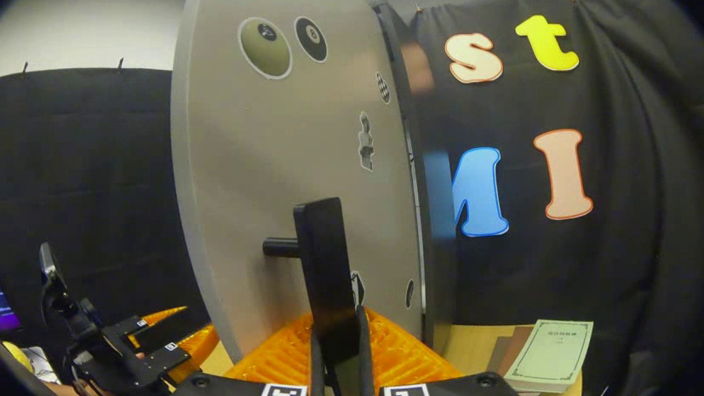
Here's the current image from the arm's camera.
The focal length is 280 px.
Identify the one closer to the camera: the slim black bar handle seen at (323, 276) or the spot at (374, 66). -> Going with the slim black bar handle seen at (323, 276).
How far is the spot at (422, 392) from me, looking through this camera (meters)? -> Looks like 0.060 m.
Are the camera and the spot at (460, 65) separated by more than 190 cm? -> No
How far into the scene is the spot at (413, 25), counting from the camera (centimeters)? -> Depth: 85.6 cm.
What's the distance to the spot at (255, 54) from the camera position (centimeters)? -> Close to 12.5 cm.
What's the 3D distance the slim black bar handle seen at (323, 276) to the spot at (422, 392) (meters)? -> Around 0.064 m, point to point.
